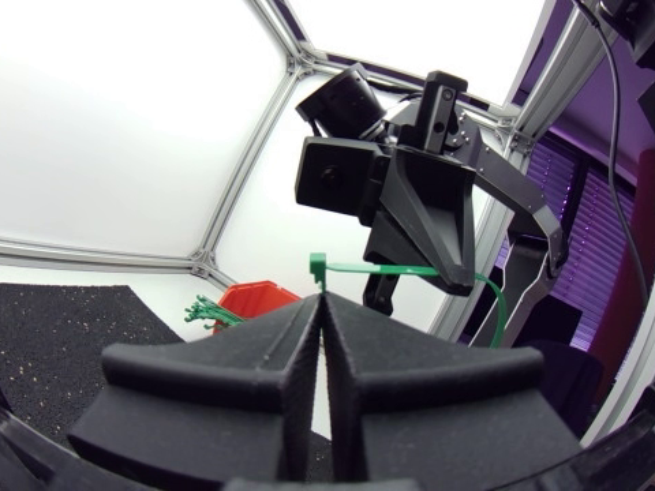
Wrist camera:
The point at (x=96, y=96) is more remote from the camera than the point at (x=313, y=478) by 86 mm.
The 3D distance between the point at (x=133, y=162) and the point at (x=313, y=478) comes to 684 mm.
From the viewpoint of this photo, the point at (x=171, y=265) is 791 mm away.
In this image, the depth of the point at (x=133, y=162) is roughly 572 mm.
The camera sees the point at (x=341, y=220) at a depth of 852 mm.
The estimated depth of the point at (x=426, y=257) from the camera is 123 mm.
